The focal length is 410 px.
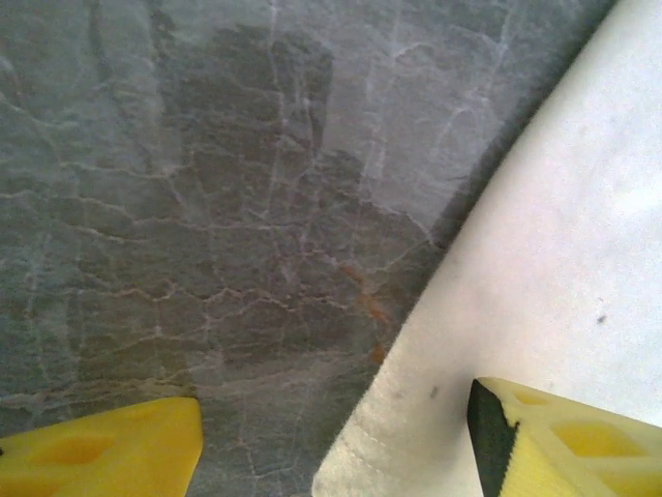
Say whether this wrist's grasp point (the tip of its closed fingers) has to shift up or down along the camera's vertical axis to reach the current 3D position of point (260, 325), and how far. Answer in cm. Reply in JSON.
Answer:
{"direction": "up", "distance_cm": 1.9}

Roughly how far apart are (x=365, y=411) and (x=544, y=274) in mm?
52

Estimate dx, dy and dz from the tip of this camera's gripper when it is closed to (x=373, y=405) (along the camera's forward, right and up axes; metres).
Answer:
(0.003, 0.010, -0.002)

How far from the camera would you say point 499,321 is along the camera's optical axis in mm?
93

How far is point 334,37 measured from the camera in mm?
71

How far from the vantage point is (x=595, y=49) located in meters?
0.079

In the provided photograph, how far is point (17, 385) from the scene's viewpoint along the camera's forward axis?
81 mm

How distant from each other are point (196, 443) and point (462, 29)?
103mm

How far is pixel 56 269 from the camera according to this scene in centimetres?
7.5

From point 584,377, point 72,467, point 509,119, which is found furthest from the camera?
point 584,377

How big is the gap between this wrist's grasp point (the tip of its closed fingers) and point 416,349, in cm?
2.3

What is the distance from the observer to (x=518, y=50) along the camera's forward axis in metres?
0.077

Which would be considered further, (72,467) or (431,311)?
(431,311)

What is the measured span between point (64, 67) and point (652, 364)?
0.491 ft

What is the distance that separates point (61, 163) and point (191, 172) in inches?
0.85

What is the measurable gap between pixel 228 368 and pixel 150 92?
0.056m

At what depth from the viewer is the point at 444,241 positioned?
0.288 ft

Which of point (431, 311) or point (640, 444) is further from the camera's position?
point (431, 311)

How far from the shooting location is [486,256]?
8.8 cm

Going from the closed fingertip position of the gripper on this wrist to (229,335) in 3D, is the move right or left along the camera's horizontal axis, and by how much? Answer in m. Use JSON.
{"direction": "left", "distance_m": 0.022}

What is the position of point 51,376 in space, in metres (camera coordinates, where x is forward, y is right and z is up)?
(0.081, -0.055, -0.026)

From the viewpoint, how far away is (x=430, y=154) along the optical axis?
81mm

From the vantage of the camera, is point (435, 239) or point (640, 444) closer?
point (640, 444)

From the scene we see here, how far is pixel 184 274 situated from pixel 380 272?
4.0 cm

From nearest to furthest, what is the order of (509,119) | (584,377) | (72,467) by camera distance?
(72,467) < (509,119) < (584,377)

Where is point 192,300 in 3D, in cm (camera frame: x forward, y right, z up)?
(8.2, -2.7, -1.0)

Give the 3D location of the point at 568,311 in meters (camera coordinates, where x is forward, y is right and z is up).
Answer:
(0.097, 0.058, -0.015)
